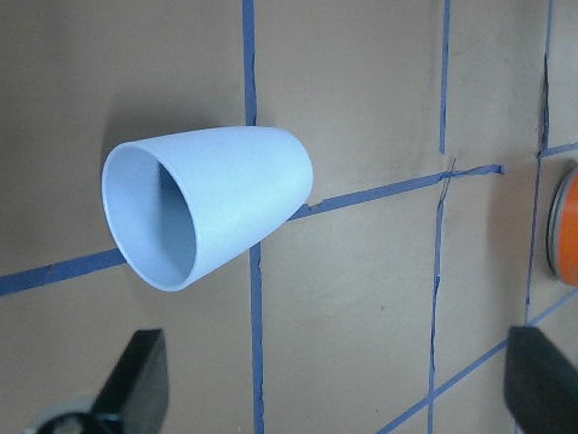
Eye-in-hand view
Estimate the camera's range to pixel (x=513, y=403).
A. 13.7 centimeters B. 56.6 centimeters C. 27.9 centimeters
A.
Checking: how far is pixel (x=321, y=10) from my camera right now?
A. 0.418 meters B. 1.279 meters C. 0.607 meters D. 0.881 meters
A.
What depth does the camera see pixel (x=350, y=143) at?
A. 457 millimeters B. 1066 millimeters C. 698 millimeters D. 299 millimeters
A.
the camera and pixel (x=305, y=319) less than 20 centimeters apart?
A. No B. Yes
A.
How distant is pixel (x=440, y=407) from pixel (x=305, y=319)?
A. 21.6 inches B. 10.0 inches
B.
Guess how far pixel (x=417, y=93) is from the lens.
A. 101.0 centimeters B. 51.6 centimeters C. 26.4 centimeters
B.
